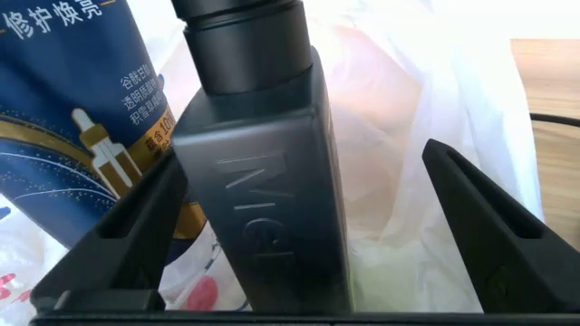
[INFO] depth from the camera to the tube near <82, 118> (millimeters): 91
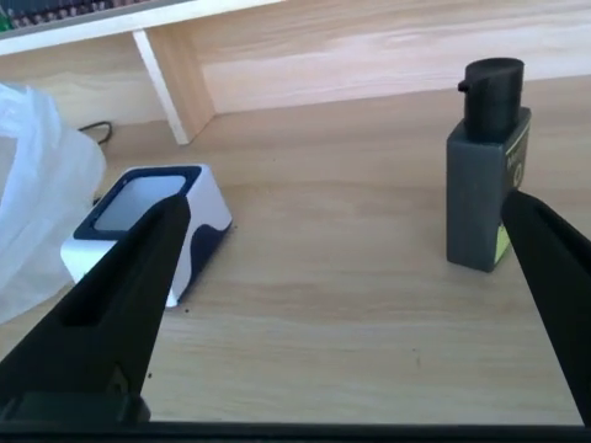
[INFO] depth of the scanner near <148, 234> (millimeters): 101
